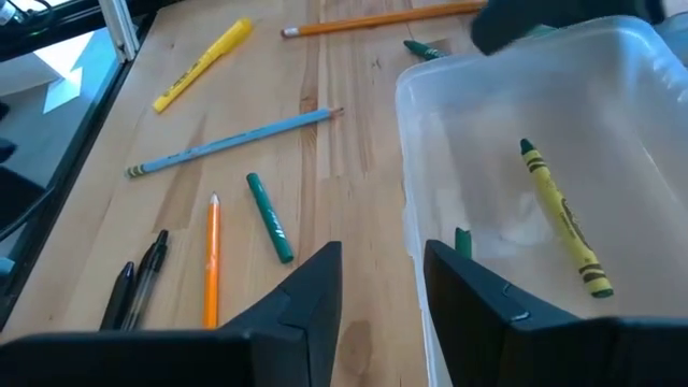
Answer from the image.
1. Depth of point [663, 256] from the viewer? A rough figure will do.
About 0.15 m from the camera.
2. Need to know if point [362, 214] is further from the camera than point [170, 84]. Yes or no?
no
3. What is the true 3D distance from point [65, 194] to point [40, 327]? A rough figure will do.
The distance is about 0.12 m.
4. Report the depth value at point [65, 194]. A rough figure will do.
Depth: 0.30 m.
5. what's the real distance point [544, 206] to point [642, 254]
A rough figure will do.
0.04 m
